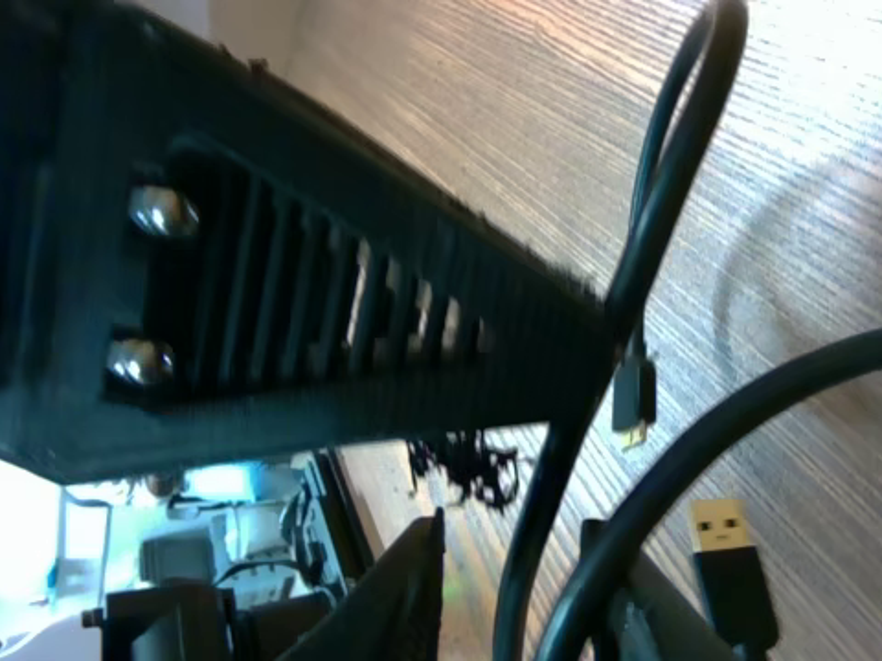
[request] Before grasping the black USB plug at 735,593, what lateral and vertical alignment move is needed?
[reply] 4.7 cm right; 3.5 cm down
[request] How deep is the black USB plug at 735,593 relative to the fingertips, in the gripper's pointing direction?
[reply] 2.2 cm
